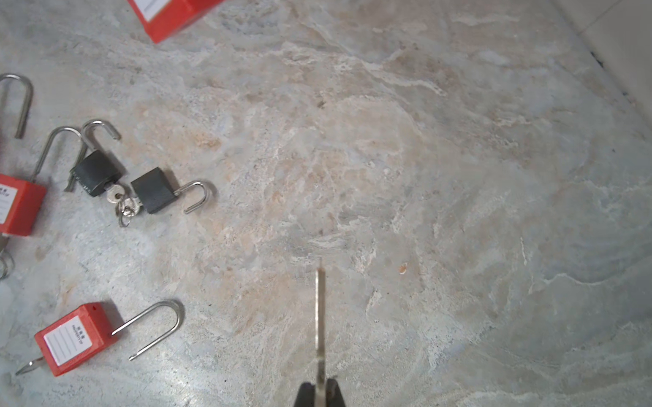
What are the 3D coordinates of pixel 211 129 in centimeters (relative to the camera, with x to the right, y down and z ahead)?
(-11.5, -6.7, 28.8)

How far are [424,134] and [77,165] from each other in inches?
13.22

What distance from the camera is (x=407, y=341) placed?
0.269 meters

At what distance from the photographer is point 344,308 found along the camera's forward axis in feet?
0.880

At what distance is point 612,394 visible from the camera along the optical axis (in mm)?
281

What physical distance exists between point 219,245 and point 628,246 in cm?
42.2

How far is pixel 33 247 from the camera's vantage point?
9.77 inches

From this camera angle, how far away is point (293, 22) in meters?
0.321

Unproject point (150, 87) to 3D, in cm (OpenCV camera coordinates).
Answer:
(-17.6, -10.7, 28.9)

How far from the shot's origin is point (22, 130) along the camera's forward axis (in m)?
0.267

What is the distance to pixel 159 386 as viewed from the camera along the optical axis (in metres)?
0.236

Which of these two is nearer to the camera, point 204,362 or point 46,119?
point 204,362

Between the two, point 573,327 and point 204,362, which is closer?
point 204,362

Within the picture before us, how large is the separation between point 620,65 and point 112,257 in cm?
58.1

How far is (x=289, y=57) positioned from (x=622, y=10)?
0.357m

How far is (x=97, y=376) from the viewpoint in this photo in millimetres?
232

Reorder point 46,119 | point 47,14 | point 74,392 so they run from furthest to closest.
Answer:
point 47,14 → point 46,119 → point 74,392

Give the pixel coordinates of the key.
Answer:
[318,314]
